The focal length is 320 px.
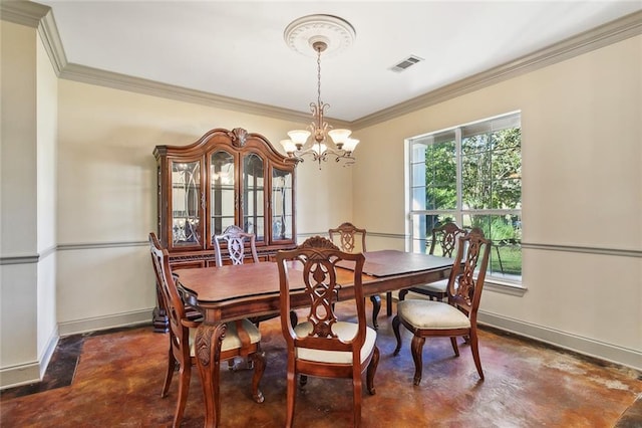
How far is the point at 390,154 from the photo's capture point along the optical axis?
448 centimetres

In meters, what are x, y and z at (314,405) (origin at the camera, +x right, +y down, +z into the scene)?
(-0.04, 1.21, 2.01)

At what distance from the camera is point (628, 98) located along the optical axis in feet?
7.97

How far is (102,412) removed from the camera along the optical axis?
1937 mm

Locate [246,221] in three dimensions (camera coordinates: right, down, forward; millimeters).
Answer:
(-869, 87, 3689)

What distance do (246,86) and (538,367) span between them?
3.82 metres

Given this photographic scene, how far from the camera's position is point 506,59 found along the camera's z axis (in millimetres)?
3004

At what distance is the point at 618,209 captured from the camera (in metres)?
2.48

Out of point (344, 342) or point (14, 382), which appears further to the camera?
point (14, 382)

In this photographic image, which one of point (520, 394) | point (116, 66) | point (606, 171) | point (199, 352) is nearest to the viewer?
point (199, 352)

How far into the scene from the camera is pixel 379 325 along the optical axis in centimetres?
338

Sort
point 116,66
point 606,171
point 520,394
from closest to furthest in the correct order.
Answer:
point 520,394
point 606,171
point 116,66

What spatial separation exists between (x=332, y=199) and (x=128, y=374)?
11.1 ft

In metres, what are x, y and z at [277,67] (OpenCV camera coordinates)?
(-0.43, -1.44, 3.12)

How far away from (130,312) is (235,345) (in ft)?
7.14

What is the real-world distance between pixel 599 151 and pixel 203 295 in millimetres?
3162

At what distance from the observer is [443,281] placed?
3.14 metres

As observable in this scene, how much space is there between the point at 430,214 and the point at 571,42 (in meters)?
2.12

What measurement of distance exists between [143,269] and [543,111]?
4304mm

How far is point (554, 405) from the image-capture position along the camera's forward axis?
77.9 inches

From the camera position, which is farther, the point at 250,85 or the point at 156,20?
the point at 250,85

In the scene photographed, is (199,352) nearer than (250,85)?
Yes

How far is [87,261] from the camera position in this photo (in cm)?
320
